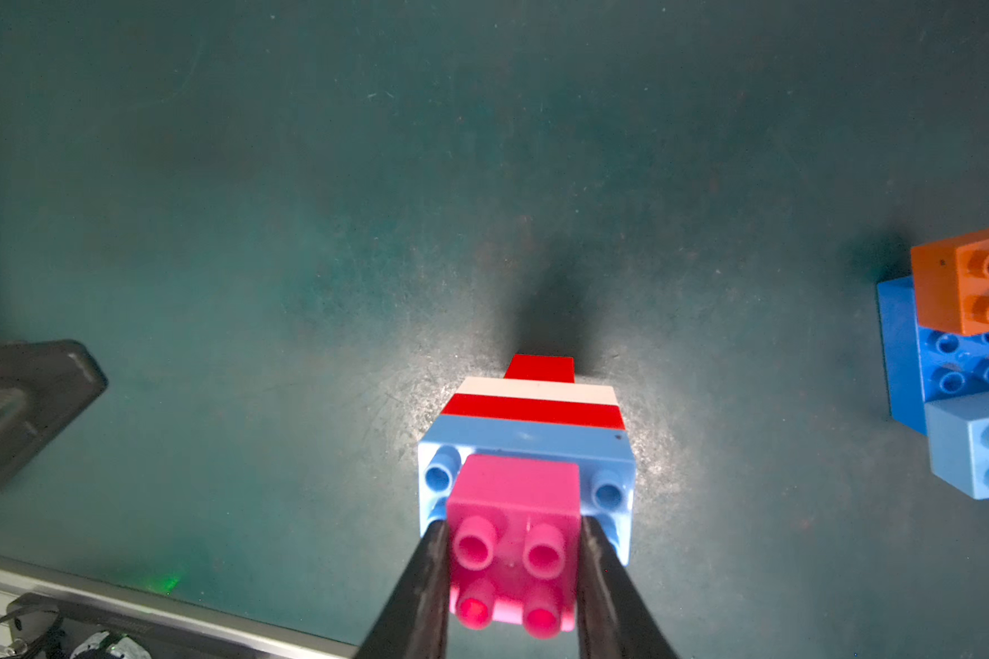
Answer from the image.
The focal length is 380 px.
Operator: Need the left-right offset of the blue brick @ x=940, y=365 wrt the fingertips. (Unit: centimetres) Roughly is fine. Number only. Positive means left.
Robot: -19
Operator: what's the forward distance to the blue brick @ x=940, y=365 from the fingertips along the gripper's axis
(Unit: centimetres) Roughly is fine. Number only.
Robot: 8
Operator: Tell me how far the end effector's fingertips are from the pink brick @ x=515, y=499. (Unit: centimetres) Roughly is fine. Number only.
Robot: 2
